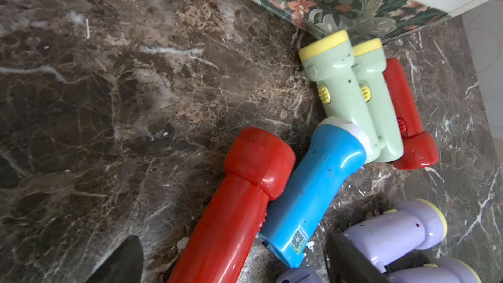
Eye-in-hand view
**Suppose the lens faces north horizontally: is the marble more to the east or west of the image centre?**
West

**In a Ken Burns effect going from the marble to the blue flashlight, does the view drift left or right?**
Right

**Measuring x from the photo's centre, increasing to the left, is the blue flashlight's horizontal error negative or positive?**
Negative

